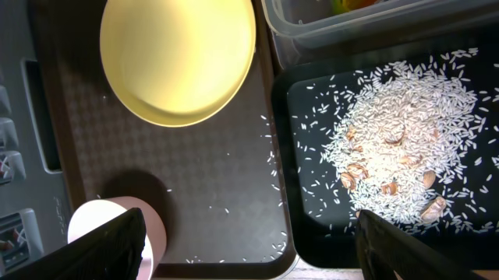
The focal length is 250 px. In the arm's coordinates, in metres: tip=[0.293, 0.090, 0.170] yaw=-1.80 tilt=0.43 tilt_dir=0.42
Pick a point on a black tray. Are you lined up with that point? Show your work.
Black tray: at (324, 246)
Where the gripper would land: (293, 158)
Gap right in the image ≈ 0.034 m
Gap up in the image ≈ -0.091 m
Image right, in the arm's axes = (cos(yaw), sin(yaw)) = (cos(-1.80), sin(-1.80)) = (-0.227, -0.974)
Image up, in the arm's axes = (-sin(yaw), cos(yaw)) = (0.974, -0.227)
Move = gap right × image right + gap up × image up = 0.034 × (-0.227, -0.974) + (-0.091) × (0.974, -0.227) = (-0.096, -0.012) m
Goal = tip + move = (0.293, 0.090) + (-0.096, -0.012) = (0.197, 0.078) m
Distance to move = √((-0.096)² + (-0.012)²) = 0.097 m
Lined up (within 0.02 m)? 0.097 ≥ 0.02, so no
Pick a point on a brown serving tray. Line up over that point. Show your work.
Brown serving tray: at (195, 168)
Where the gripper would land: (293, 158)
Gap right in the image ≈ -0.113 m
Gap up in the image ≈ -0.018 m
Image right, in the arm's axes = (cos(yaw), sin(yaw)) = (cos(-1.80), sin(-1.80)) = (-0.227, -0.974)
Image up, in the arm's axes = (-sin(yaw), cos(yaw)) = (0.974, -0.227)
Move = gap right × image right + gap up × image up = -0.113 × (-0.227, -0.974) + (-0.018) × (0.974, -0.227) = (0.008, 0.114) m
Goal = tip + move = (0.293, 0.090) + (0.008, 0.114) = (0.301, 0.204) m
Distance to move = √(0.008² + 0.114²) = 0.114 m
Lined up already (within 0.02 m)? 0.114 ≥ 0.02, so no
